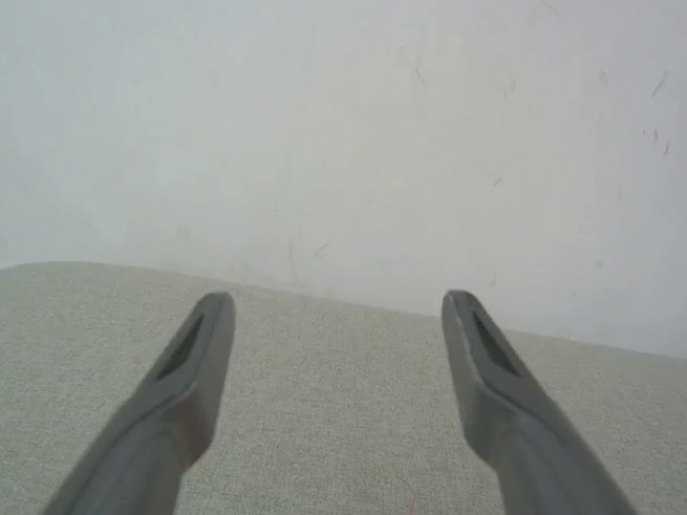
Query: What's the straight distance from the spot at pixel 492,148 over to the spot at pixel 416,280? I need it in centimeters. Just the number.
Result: 20
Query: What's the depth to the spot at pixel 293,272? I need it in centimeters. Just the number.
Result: 71
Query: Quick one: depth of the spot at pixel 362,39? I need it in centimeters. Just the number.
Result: 59
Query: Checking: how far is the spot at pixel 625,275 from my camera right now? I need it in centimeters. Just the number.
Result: 66
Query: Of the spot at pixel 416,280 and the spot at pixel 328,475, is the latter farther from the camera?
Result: no
